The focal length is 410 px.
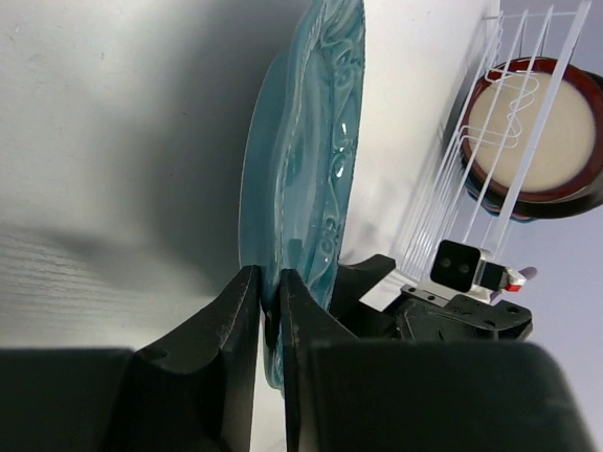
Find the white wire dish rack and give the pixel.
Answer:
(479,170)

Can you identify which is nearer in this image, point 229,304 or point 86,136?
point 229,304

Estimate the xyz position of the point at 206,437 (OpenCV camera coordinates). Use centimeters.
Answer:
(-1.5, 3.3, 6.2)

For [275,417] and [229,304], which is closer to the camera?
[229,304]

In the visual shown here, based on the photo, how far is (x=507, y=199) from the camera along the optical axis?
489 mm

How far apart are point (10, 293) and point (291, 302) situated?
0.094m

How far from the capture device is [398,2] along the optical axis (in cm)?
31.0

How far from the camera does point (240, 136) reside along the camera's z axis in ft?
0.662

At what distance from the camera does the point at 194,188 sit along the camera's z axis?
0.185 m

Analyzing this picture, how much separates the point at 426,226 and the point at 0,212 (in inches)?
24.25

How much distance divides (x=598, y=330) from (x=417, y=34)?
2.146ft

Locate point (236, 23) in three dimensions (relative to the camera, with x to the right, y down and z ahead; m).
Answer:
(-0.028, -0.087, 0.174)

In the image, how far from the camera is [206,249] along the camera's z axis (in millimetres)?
207

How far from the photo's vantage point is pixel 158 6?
0.140 m

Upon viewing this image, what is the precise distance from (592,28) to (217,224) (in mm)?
734

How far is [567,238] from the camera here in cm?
77.6

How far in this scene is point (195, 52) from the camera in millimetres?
160

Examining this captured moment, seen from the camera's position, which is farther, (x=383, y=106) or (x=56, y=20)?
(x=383, y=106)

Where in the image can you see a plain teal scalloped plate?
[312,158]
